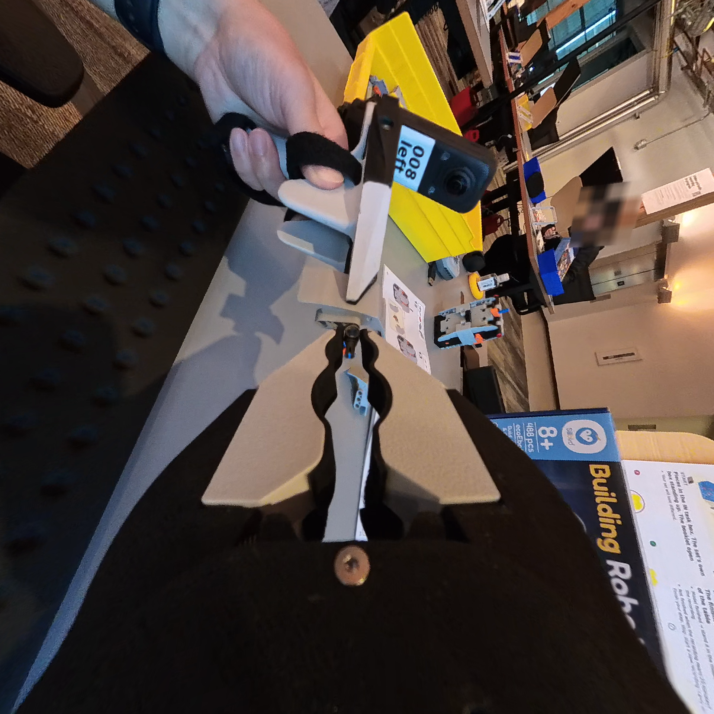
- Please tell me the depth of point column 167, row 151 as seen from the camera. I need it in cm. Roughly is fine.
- About 21 centimeters
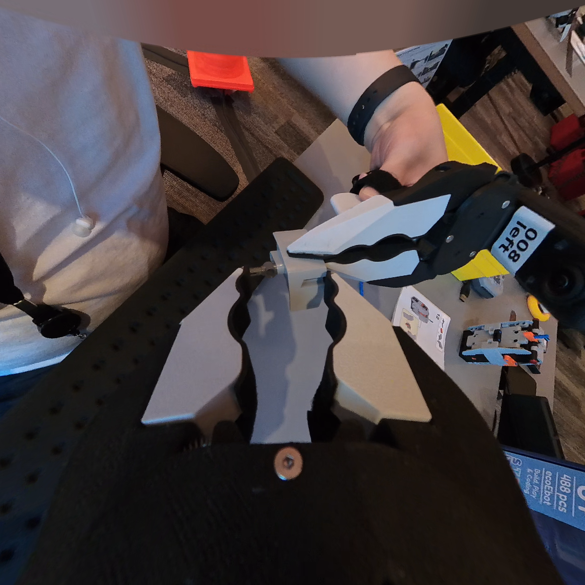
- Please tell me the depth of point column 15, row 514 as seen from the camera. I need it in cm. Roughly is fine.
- About 19 centimeters
